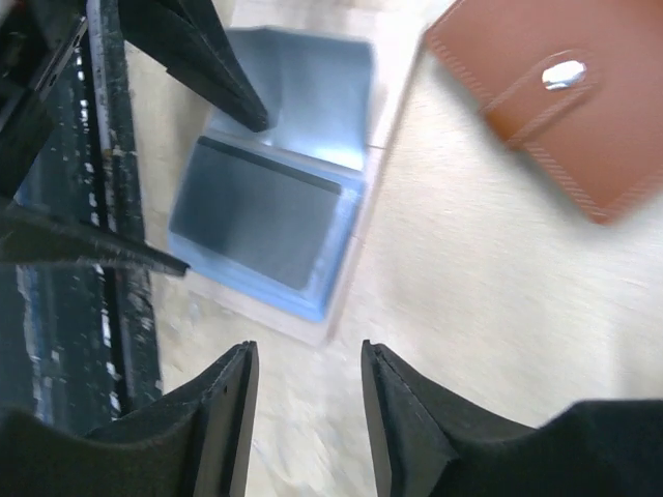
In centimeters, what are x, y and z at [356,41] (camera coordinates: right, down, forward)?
(1.2, -9.7, 21.2)

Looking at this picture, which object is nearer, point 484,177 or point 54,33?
point 54,33

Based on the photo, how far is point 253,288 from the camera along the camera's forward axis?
0.769 ft

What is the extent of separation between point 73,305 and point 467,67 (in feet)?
0.87

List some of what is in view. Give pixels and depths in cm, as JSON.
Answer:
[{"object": "holder", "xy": [272, 223], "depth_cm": 23.0}]

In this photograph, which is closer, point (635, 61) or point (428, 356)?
point (635, 61)

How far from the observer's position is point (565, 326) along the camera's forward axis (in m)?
0.19

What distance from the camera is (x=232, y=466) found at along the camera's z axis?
0.09 meters

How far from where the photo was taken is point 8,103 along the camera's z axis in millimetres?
149

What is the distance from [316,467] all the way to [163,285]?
13.4 centimetres

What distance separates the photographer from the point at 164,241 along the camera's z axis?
0.26 meters

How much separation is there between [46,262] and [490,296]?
175mm

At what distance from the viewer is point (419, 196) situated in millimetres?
210

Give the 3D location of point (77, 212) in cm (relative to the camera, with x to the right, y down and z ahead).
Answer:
(-16.1, -2.3, 27.8)

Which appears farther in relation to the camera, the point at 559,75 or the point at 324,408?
the point at 324,408

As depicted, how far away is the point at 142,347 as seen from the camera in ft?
0.89

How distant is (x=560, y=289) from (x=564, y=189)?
4.4 cm

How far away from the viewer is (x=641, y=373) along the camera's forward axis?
0.18 metres
